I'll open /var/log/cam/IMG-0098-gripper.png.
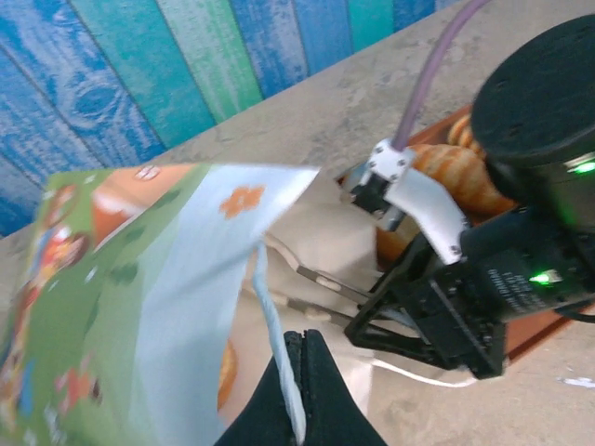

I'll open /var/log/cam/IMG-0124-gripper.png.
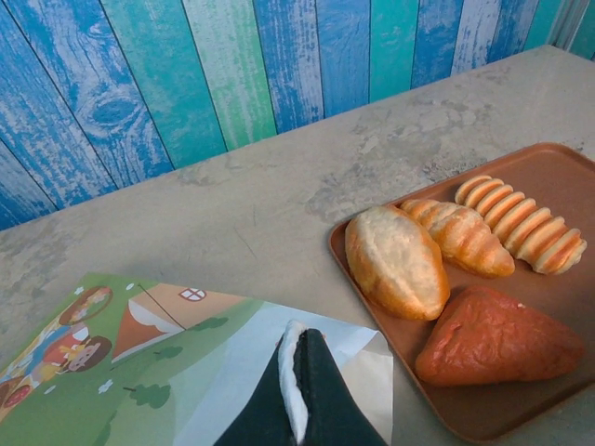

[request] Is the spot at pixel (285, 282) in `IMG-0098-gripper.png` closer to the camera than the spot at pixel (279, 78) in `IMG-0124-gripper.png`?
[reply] yes
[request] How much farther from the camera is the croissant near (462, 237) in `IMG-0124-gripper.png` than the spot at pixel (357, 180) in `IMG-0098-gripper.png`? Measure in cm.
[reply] 17.7
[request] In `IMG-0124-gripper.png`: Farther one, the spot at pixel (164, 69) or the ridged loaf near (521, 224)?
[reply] spot at pixel (164, 69)
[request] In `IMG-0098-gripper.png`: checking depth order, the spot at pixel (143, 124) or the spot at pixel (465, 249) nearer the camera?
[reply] spot at pixel (465, 249)
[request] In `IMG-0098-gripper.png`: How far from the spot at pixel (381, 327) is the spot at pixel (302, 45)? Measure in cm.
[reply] 51.4
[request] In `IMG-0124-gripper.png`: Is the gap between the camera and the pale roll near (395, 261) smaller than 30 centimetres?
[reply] no
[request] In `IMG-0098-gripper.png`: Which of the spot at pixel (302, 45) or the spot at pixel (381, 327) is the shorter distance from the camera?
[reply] spot at pixel (381, 327)
